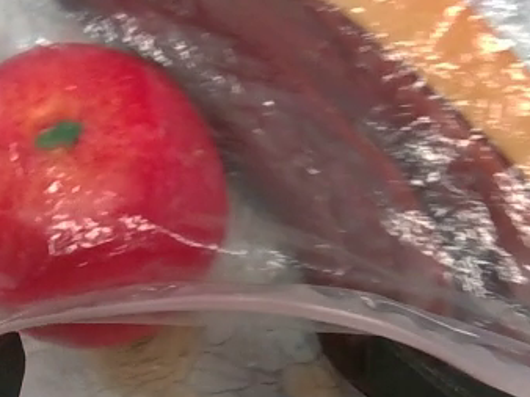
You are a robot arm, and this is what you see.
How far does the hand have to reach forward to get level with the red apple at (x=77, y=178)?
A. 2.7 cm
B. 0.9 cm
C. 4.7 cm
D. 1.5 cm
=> A.
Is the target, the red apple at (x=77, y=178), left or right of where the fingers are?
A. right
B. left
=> B.
